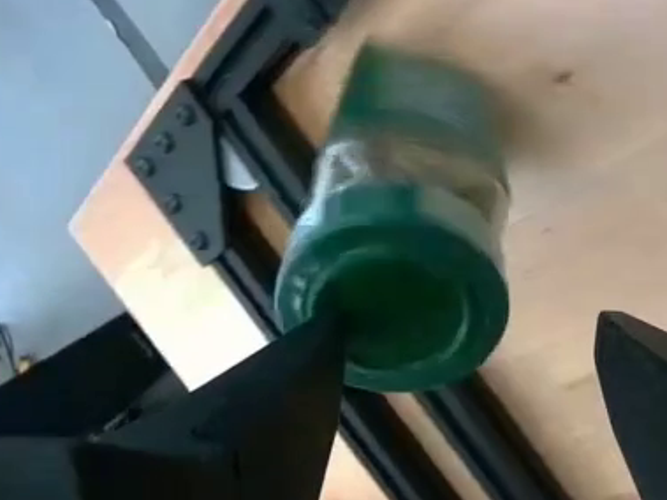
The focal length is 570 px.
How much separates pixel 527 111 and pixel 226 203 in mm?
130

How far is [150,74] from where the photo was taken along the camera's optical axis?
1542mm

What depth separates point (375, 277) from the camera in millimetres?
105

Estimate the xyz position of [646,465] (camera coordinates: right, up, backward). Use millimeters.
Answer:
(47, -33, -82)

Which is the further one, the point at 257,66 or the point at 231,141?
the point at 231,141

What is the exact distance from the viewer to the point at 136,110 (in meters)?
1.63

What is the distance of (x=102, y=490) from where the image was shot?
41 millimetres

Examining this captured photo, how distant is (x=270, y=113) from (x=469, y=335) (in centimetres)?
14.7

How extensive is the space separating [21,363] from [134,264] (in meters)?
2.83

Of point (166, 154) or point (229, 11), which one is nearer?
point (229, 11)

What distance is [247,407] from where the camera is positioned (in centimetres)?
6.9

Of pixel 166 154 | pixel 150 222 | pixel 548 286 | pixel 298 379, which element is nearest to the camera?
pixel 298 379

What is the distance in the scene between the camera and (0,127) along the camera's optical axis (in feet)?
6.77

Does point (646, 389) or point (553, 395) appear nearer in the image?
point (646, 389)

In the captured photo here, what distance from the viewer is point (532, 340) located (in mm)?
211

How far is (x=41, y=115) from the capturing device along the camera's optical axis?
74.68 inches

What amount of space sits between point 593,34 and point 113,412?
2.05 m

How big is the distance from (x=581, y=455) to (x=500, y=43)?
0.535 ft

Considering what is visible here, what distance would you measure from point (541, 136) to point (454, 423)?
0.402 feet

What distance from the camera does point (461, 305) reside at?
10.5 cm

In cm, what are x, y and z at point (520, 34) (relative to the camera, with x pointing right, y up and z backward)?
(5.7, 6.6, -16.8)

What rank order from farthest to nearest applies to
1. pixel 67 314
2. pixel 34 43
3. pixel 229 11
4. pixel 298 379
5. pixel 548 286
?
1. pixel 67 314
2. pixel 34 43
3. pixel 229 11
4. pixel 548 286
5. pixel 298 379

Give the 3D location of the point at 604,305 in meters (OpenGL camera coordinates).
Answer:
(0.094, -0.019, -0.189)
